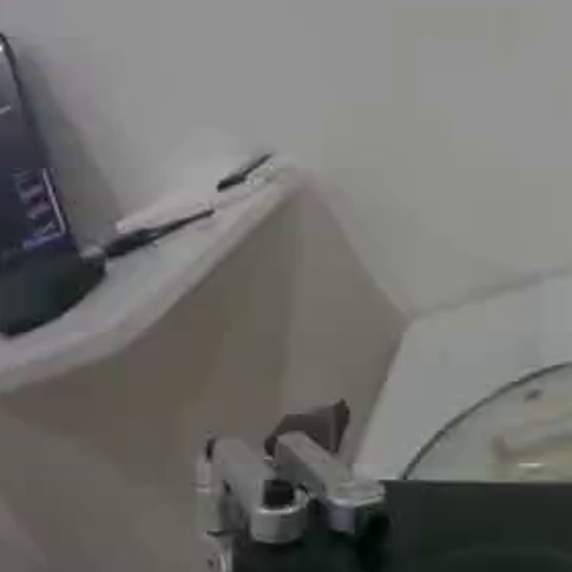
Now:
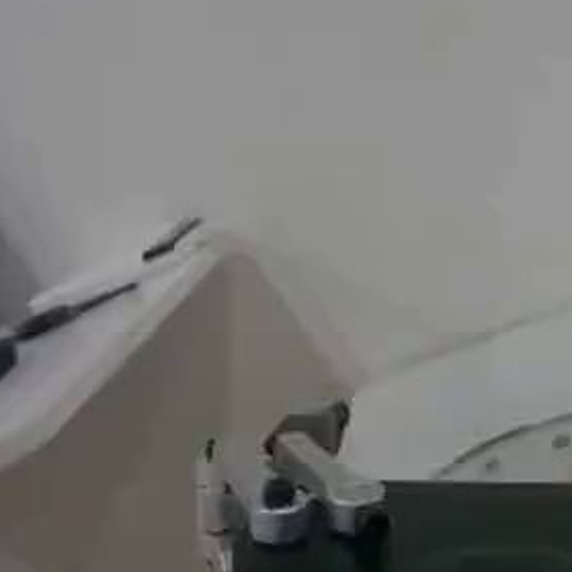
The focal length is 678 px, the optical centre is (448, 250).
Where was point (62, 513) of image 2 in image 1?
[141, 419]
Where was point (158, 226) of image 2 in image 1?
[234, 158]
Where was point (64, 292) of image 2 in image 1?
[147, 215]
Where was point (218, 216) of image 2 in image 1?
[288, 150]
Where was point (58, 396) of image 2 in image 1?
[143, 304]
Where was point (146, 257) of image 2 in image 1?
[220, 187]
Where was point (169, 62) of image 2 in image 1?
[245, 2]
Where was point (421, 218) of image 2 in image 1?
[479, 161]
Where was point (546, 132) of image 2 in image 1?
out of view
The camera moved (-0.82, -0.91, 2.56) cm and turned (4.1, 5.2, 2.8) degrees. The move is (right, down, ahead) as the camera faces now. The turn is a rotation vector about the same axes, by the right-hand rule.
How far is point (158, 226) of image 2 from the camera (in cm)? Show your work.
Same point in image 1: (234, 158)
Lens distortion: small
Without the rotation = (234, 158) rotated by (-4.1, -5.2, -2.8) degrees = (163, 217)
Parallax in y = 217 - 226 = -9 px, too small to triangulate
Depth by eye ~ 70.9 cm
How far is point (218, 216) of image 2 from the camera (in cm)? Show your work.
Same point in image 1: (288, 150)
Lens distortion: small
Without the rotation = (288, 150) rotated by (-4.1, -5.2, -2.8) degrees = (219, 207)
Parallax in y = 207 - 216 = -9 px, too small to triangulate
Depth by eye ~ 70.3 cm
